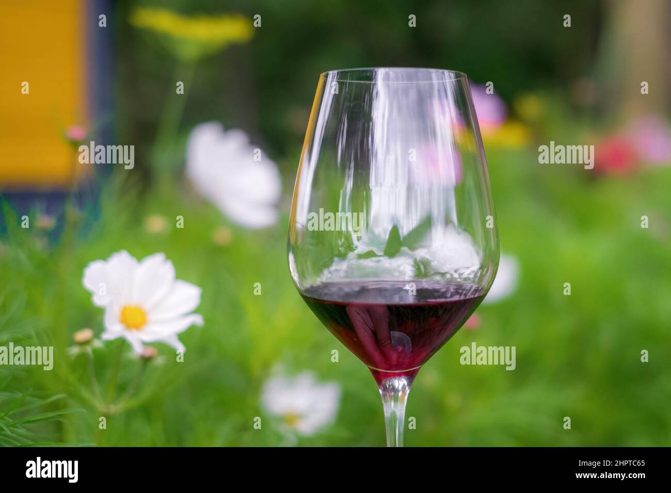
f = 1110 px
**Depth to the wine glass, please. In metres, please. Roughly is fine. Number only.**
0.51

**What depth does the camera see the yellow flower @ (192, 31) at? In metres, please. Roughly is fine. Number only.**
0.91

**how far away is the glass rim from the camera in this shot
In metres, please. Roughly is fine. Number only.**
0.51

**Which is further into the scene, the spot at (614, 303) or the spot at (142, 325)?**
spot at (614, 303)

